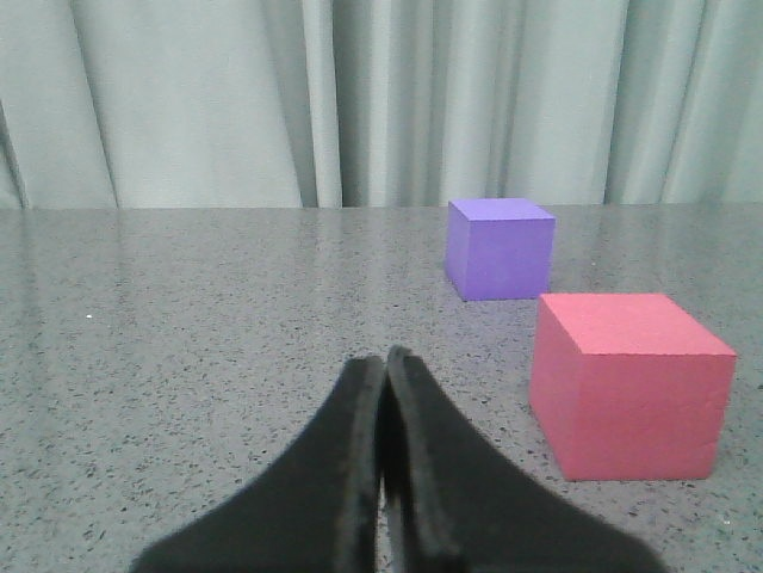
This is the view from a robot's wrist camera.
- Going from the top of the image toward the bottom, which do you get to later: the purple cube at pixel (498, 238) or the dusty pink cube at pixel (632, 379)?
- the dusty pink cube
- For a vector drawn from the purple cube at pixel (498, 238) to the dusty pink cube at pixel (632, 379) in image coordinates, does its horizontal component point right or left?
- right
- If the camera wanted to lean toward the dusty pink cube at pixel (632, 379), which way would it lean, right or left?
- right
